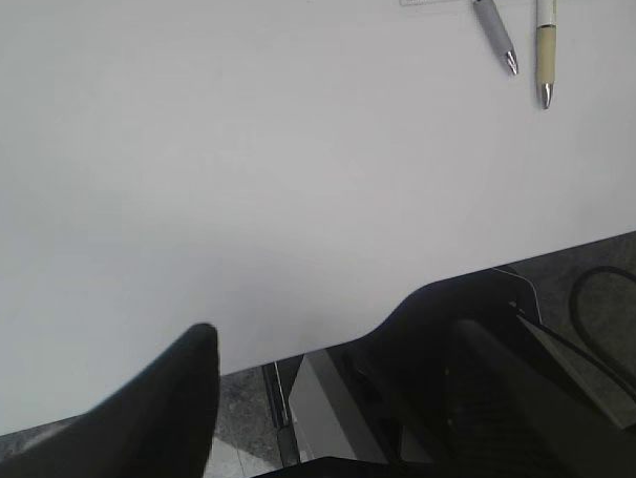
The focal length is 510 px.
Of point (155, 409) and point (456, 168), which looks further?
point (456, 168)

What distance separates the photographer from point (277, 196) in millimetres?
331

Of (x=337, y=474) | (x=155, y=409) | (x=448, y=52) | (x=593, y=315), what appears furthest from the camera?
(x=593, y=315)

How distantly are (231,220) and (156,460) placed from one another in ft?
0.82

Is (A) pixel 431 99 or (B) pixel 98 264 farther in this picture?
(A) pixel 431 99

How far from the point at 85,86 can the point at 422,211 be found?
225mm

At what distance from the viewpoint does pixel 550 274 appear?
3.945ft

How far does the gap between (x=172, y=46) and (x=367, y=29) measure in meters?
0.12

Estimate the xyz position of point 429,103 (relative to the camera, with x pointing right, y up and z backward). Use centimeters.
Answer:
(7.5, 9.1, -34.3)

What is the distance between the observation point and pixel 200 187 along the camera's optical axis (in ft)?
1.06

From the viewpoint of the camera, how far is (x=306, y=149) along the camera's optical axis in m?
0.33

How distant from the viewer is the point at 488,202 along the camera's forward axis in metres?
0.35

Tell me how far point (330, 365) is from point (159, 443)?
0.76 m

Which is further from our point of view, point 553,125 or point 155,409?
point 553,125

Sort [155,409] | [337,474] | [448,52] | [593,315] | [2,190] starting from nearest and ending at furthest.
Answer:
[155,409]
[2,190]
[448,52]
[337,474]
[593,315]

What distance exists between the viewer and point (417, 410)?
2.161 feet

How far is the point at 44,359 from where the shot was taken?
1.033 ft

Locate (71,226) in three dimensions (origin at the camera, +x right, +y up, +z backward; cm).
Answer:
(-14.7, 0.8, -31.3)

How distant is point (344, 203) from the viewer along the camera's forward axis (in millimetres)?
338

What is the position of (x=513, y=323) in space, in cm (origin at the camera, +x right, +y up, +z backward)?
(28.8, -12.3, -76.4)

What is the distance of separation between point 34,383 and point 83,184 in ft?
0.40

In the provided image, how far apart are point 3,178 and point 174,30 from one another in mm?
134

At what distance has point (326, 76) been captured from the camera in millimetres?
331
